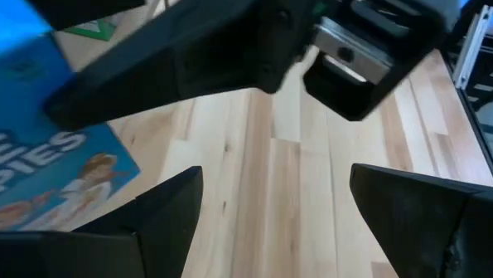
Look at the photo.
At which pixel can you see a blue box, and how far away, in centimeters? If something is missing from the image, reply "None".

column 34, row 145, 7.5 centimetres

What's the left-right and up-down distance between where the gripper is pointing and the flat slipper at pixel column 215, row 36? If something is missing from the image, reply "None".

None

